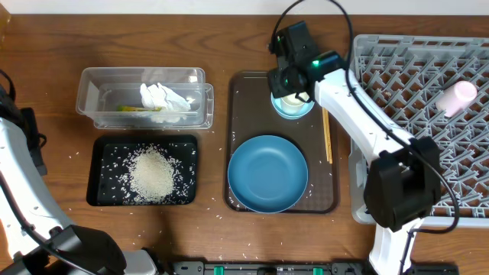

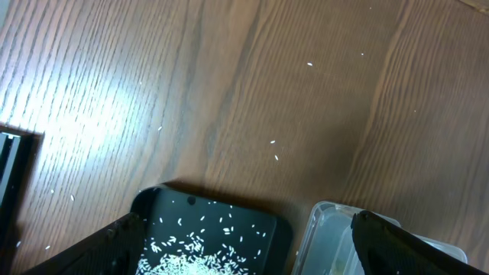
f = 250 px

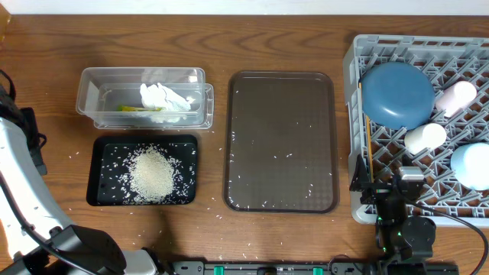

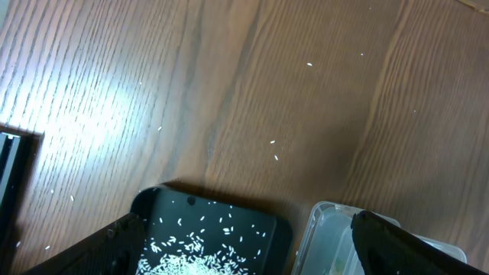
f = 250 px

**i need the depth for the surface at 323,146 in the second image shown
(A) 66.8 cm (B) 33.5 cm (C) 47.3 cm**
B

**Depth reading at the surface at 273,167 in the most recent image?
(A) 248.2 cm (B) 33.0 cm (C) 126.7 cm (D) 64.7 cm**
B

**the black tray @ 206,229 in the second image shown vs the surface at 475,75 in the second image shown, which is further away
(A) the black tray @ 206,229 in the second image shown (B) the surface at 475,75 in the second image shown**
B

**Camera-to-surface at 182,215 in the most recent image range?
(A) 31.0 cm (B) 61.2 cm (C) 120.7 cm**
A

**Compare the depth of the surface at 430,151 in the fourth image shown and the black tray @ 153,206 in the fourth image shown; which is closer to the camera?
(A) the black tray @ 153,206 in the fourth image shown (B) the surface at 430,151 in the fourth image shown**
A

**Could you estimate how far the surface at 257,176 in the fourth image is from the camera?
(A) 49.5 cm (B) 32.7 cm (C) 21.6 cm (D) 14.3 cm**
B

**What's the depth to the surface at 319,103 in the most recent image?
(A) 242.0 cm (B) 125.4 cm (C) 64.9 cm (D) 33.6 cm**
D

